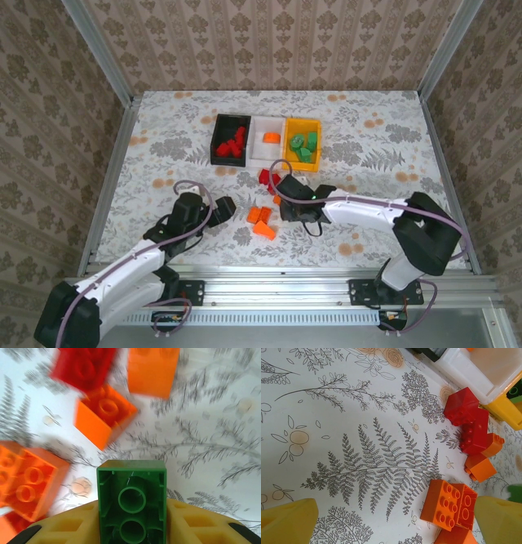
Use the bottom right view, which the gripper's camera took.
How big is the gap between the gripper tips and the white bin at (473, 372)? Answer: approx. 21.4 centimeters
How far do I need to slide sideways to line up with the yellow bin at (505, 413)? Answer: right 19.7 centimeters
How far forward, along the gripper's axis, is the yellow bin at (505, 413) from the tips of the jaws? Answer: approx. 20.6 centimeters
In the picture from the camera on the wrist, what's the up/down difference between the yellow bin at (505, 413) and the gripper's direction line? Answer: up 0.3 centimeters
